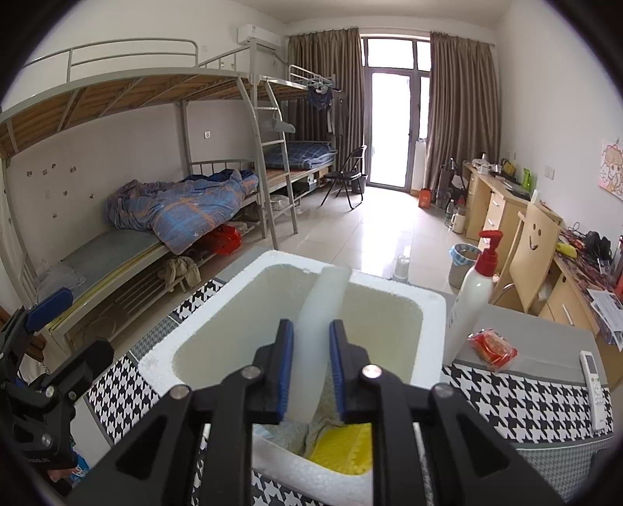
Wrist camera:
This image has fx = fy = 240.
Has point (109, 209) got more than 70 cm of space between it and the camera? Yes.
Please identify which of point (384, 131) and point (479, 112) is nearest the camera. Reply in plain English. Of point (384, 131) and point (479, 112), the one in front from the camera's view is point (479, 112).
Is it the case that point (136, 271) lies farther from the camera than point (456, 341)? Yes.
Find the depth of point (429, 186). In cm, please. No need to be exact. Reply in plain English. In camera coordinates, point (429, 186) has a depth of 313 cm.
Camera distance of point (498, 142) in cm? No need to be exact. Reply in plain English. Point (498, 142) lies at roughly 228 cm from the camera.
